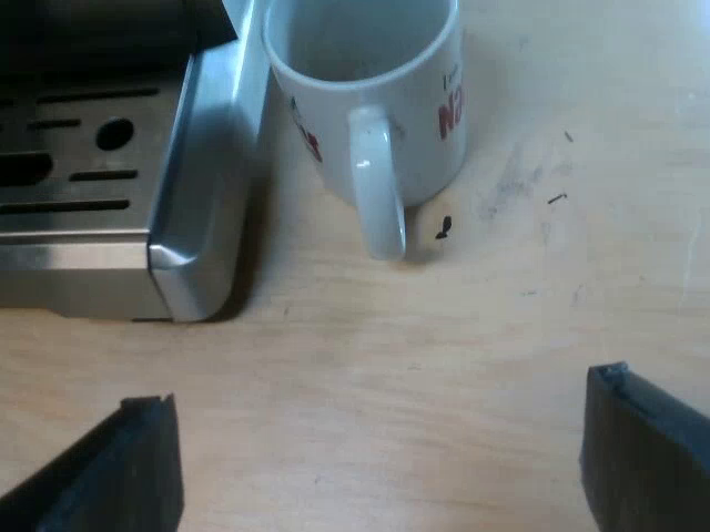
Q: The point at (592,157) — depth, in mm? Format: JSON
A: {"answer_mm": 343}
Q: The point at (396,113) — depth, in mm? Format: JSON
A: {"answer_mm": 278}
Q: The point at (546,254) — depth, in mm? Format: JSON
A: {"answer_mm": 323}
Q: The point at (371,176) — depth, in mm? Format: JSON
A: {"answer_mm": 265}
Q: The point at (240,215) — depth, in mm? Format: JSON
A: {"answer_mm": 330}
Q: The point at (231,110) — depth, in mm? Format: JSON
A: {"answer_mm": 328}
